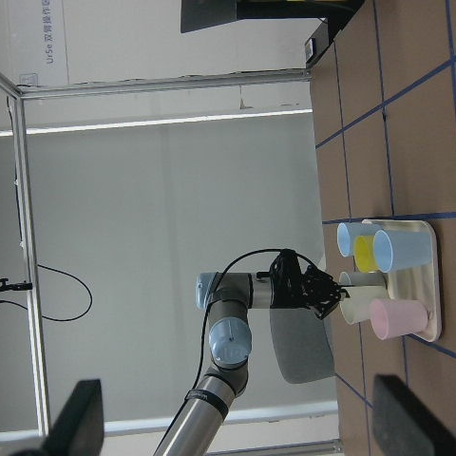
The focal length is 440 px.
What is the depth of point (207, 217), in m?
2.611
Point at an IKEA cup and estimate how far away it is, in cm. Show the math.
Position in the image: (400, 251)
Endpoints: (402, 231), (402, 269)
Span in the image = 269 − 231 = 38 px
Physical span ≈ 6.6 cm
Depth = focal length × physical span ÷ span in the image = 440 × 6.6 ÷ 38 = 76.4 cm
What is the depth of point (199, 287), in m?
0.876
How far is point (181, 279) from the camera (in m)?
2.607
